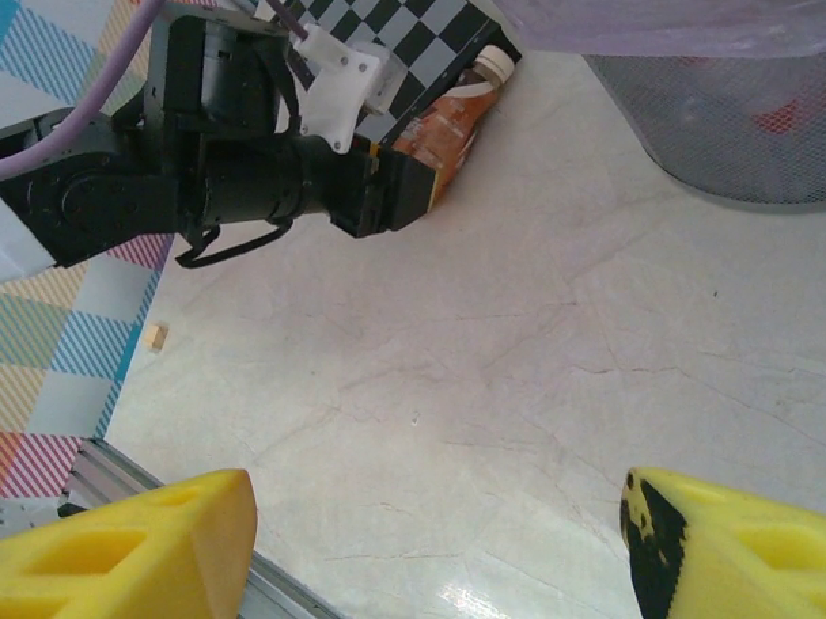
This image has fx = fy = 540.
(1) I want to know the distance between the gripper fingertips and the bottle at (439, 137). I need it in cm. A rough figure will do.
Solution: 39 cm
